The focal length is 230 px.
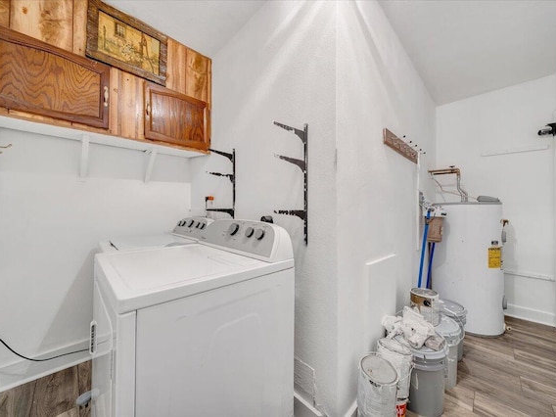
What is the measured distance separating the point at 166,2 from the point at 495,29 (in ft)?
7.98

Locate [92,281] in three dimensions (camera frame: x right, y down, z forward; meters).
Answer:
(-1.41, 0.56, 1.81)

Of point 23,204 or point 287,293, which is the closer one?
point 287,293

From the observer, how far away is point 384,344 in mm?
1306

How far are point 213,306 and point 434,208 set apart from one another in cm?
224

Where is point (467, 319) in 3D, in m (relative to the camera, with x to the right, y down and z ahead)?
(1.79, 1.05, 2.09)

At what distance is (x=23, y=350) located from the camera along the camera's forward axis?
1.54m

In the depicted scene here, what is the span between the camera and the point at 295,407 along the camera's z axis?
4.01ft

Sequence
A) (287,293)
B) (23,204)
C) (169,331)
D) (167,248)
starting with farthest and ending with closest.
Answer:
(23,204), (167,248), (287,293), (169,331)

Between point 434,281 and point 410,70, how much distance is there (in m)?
2.10

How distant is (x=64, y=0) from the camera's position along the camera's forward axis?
1419 millimetres

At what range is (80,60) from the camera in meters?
1.47

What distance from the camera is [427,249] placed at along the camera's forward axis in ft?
7.96

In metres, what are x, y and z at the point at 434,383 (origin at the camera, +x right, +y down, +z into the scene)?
(0.87, 0.97, 1.24)

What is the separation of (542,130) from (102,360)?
384 centimetres

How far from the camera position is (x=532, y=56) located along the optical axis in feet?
6.56

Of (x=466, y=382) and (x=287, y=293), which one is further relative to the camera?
(x=466, y=382)

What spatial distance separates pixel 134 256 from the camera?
1.09m

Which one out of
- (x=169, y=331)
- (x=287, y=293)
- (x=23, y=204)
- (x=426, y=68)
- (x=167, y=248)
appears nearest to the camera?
(x=169, y=331)

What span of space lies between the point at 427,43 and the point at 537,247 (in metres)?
2.40

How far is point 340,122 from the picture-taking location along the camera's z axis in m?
1.15

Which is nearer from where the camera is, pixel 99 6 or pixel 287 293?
pixel 287 293

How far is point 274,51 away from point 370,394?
1.97 meters
